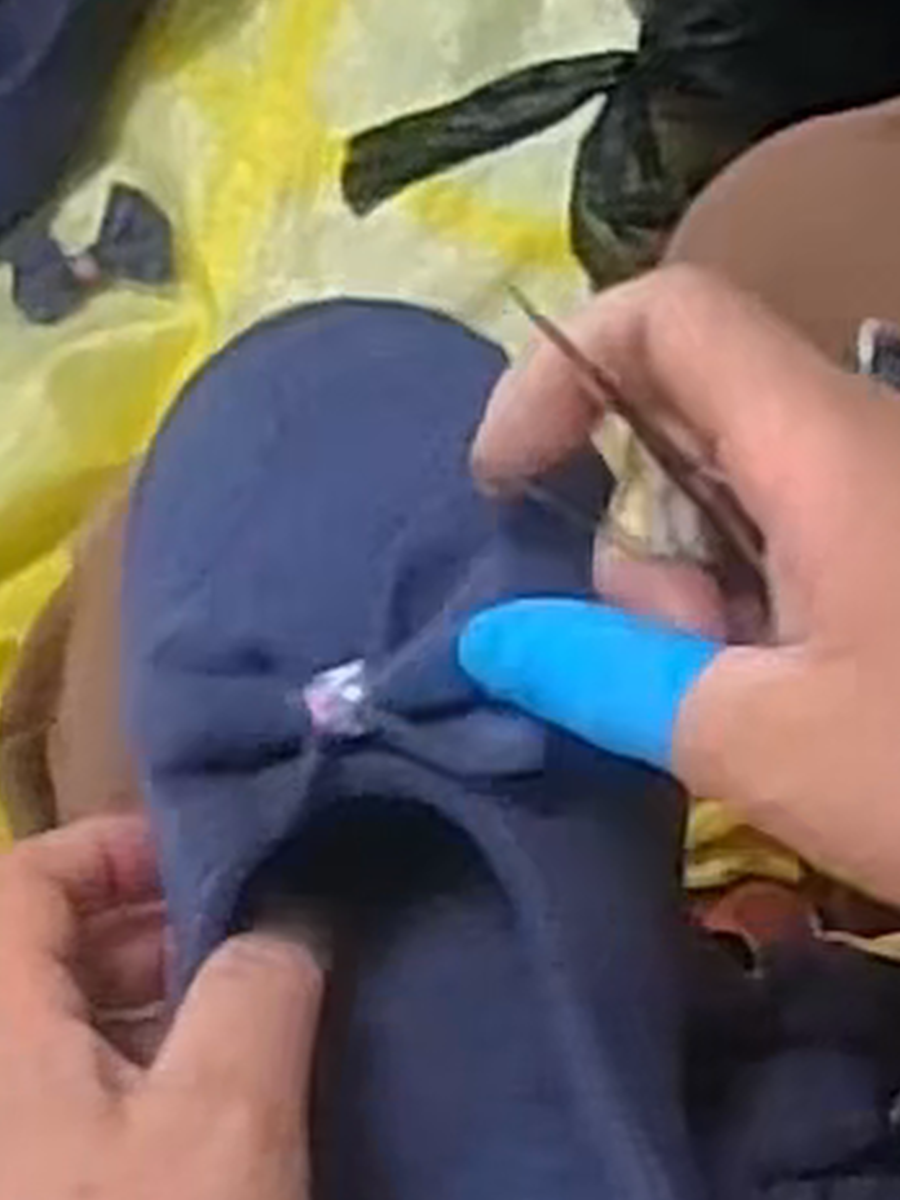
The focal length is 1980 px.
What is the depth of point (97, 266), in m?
0.872
